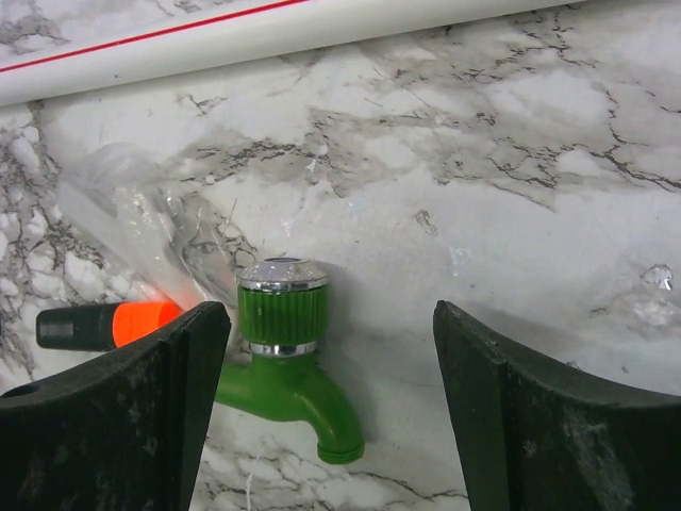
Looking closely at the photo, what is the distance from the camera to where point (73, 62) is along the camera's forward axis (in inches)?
9.09

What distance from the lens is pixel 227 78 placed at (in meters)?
0.22

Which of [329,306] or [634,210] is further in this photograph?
[329,306]

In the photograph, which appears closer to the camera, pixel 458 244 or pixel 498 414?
pixel 498 414

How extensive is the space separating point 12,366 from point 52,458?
281 millimetres

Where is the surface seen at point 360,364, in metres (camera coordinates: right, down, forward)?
(0.007, 0.047, 0.185)

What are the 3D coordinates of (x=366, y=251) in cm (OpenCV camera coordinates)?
(1.0, -0.3, 18.6)

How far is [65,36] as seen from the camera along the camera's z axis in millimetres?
268

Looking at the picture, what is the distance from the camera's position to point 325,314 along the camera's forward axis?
0.17 meters

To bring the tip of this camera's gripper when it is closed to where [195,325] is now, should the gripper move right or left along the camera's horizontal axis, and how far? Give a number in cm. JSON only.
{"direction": "left", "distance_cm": 3.7}

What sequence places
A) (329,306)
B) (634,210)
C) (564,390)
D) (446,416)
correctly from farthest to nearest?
(329,306), (446,416), (634,210), (564,390)

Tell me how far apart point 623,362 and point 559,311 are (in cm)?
2.7

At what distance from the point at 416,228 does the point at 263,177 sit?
0.08 metres

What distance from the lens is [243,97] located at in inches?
8.43

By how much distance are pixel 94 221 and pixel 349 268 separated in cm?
15.7

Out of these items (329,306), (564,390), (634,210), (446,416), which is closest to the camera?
(564,390)

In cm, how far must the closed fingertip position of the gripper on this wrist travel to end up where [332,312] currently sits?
4.3

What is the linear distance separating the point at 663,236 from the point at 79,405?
17.8 cm

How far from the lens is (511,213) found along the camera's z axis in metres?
0.16

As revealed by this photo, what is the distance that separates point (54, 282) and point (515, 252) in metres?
0.27

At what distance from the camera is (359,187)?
189 millimetres

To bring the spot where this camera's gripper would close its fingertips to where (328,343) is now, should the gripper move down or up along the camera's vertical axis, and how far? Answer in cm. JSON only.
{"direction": "down", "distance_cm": 1.9}

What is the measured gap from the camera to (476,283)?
0.17 metres

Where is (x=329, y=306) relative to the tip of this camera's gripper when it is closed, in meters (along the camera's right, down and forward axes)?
(-0.001, 0.002, 0.043)

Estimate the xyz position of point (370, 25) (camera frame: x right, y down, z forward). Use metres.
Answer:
(0.012, -0.101, 0.179)

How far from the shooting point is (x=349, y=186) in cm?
19.0
